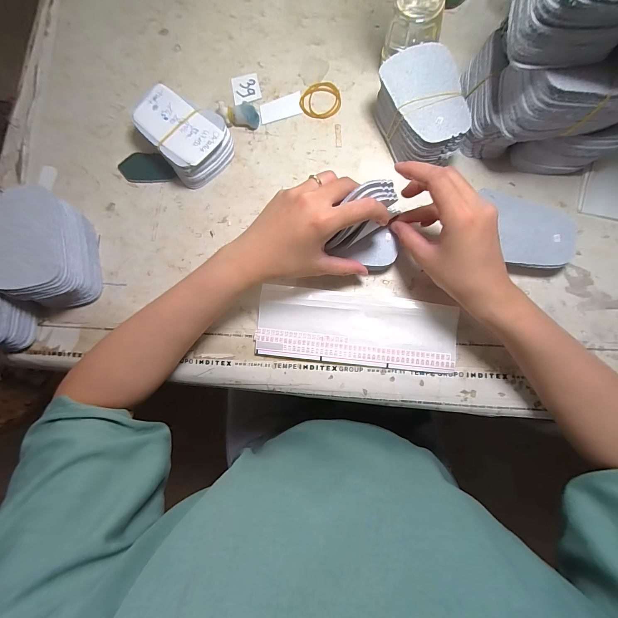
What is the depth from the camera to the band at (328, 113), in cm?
36.5
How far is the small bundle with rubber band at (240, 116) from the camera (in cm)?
35.7
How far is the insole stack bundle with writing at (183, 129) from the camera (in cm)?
35.2
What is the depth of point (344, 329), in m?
0.315
